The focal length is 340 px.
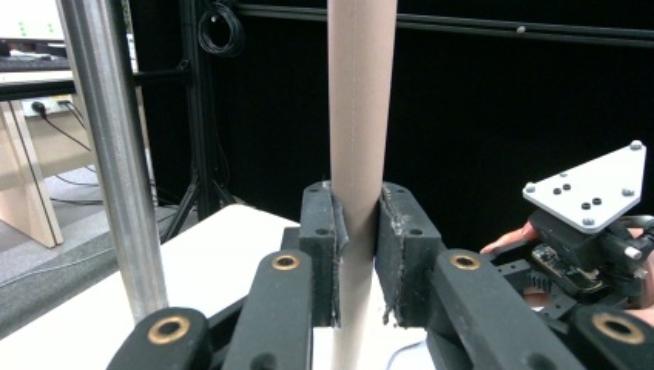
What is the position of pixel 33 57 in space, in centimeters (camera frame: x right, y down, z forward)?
(-135.3, -59.0, 153.4)

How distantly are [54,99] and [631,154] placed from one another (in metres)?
1.768

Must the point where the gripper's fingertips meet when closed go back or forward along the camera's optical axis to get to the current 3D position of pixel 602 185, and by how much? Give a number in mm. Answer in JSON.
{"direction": "forward", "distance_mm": 92}

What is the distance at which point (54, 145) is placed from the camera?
1.431 metres

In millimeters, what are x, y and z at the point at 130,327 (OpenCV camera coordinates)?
(-233, 169, 395)

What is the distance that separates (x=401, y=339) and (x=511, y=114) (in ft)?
2.736

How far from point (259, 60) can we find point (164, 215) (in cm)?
95.2

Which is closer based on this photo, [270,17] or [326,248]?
[326,248]

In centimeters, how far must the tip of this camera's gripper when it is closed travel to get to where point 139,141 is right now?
8.7

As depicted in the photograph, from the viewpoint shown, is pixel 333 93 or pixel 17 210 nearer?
pixel 333 93

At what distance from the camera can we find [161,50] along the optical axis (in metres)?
1.271

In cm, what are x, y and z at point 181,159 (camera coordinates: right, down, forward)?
(-66.7, -11.9, 153.5)

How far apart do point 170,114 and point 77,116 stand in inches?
16.74

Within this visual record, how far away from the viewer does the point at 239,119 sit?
4.723 ft

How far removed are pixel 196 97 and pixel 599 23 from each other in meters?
1.334

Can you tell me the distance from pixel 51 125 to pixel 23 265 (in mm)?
623

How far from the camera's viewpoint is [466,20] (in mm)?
935

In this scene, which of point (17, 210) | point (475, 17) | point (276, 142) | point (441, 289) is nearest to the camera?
point (441, 289)

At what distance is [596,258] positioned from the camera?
0.203 m

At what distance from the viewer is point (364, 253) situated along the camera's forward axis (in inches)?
4.26

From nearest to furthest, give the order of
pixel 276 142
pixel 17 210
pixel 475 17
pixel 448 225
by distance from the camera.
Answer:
pixel 475 17 → pixel 448 225 → pixel 276 142 → pixel 17 210

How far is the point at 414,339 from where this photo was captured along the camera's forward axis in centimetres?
40.0

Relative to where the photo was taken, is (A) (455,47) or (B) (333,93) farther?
(A) (455,47)

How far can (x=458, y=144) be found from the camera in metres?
1.075

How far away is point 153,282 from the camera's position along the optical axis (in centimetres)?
15.5

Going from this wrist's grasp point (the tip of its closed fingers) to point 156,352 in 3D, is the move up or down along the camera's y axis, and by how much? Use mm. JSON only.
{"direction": "down", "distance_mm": 17}

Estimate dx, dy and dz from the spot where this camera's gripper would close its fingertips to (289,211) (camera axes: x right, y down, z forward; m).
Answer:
(-0.177, 0.112, 1.395)
